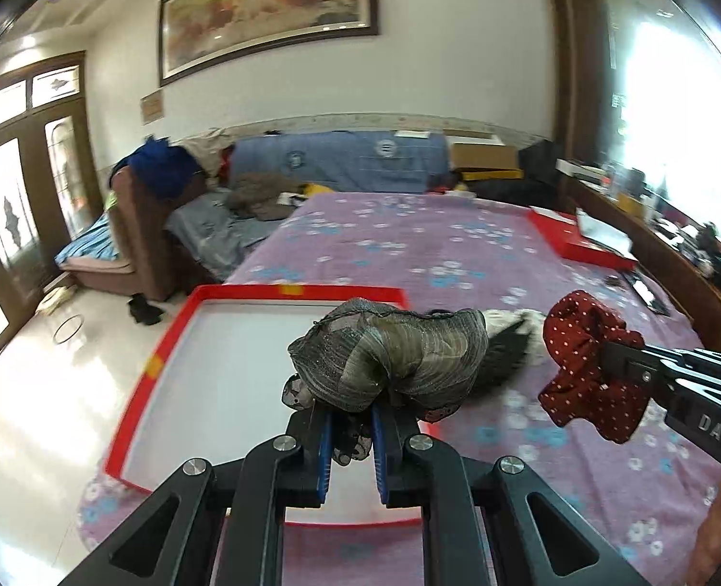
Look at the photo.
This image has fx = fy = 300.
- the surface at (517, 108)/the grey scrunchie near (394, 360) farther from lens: The surface at (517, 108).
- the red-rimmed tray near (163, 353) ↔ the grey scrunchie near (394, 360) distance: 28 centimetres.
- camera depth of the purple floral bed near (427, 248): 52 centimetres.
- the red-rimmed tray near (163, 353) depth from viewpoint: 26 centimetres.
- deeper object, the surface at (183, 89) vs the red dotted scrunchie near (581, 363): The surface at (183, 89).
